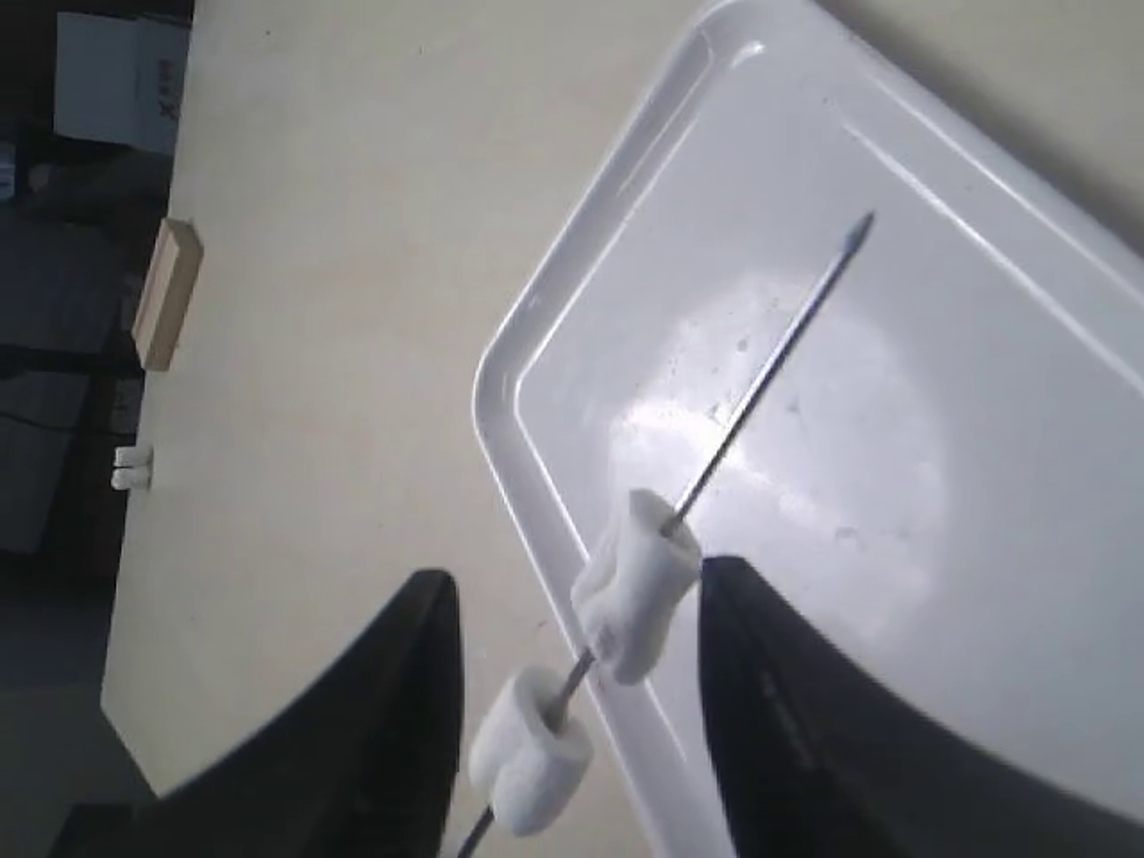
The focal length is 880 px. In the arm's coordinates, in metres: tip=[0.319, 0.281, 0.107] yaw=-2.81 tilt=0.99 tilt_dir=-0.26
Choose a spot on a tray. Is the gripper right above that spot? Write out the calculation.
Tray: pixel (932, 483)
Where the gripper would land: (991, 598)
Gap right in the picture ≈ -0.013 m
Gap up in the picture ≈ 0.024 m
Picture right, in the arm's axes = (cos(yaw), sin(yaw)) = (cos(-2.81), sin(-2.81)) = (-0.946, -0.326)
Picture up, in the arm's axes = (-sin(yaw), cos(yaw)) = (0.326, -0.946)
Move = gap right × picture right + gap up × picture up = -0.013 × (-0.946, -0.326) + 0.024 × (0.326, -0.946) = (0.020, -0.018) m
New position = tip + move = (0.319, 0.281) + (0.020, -0.018) = (0.339, 0.263) m
Distance to move = √(0.020² + (-0.018)²) = 0.027 m
Lined up (within 0.02 m)? 0.027 ≥ 0.02, so no
